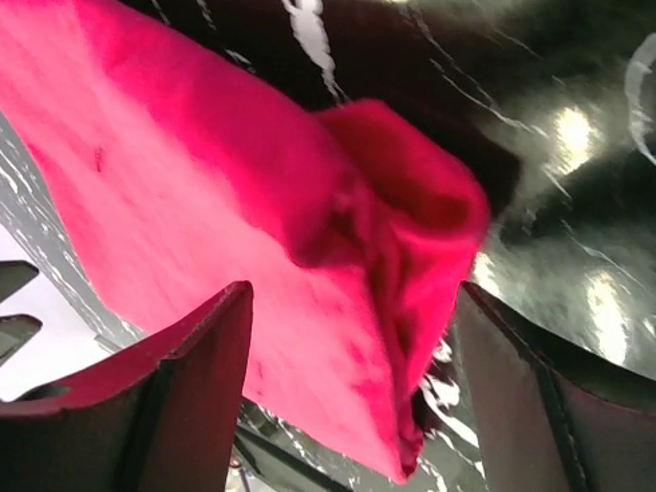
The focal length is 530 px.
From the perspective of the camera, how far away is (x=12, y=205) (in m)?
0.59

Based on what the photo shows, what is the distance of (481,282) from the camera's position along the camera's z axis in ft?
0.53

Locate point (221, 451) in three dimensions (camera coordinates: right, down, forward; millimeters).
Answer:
(-23, 45, 118)

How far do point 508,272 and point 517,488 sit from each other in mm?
70

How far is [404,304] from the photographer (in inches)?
6.22

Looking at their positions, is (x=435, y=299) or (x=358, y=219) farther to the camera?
(x=435, y=299)

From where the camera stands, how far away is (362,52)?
133 millimetres

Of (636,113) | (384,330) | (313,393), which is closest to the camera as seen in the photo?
(636,113)

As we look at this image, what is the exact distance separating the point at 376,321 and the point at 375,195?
3.7 centimetres

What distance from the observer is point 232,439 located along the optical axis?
127 mm

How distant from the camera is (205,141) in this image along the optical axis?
13.1 centimetres

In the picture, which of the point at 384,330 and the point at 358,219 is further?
the point at 384,330

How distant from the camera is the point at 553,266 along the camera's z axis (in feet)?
0.45

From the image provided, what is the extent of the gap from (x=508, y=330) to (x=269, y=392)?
0.18 m

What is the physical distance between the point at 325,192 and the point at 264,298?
8.8cm

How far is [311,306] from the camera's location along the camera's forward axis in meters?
0.17

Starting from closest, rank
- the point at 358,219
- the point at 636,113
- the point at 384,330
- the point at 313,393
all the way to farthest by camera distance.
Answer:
the point at 636,113
the point at 358,219
the point at 384,330
the point at 313,393

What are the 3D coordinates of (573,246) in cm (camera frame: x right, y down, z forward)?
(6.2, 0.0, 12.9)

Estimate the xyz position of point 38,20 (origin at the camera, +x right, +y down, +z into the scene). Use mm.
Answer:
(-97, -76, 178)

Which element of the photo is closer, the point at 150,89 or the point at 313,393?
the point at 150,89

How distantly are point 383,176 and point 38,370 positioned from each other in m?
0.87

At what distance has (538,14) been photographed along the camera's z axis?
98 millimetres

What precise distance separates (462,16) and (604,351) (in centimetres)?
10.1
